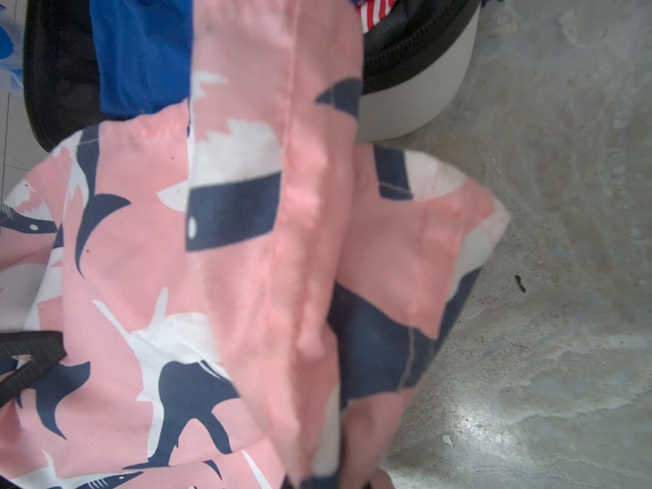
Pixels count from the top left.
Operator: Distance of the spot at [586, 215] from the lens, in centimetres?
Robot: About 17.2cm.
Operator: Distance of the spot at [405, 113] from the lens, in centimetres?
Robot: About 17.5cm.
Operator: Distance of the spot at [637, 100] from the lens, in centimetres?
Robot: About 16.8cm.
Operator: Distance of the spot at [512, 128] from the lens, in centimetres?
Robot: About 19.3cm.
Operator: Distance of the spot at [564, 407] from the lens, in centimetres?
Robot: About 16.7cm.
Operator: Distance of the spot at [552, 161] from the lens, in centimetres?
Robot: About 18.2cm.
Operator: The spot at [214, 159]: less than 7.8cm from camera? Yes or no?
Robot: Yes.
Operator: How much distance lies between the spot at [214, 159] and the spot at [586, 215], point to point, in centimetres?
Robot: About 21.4cm.
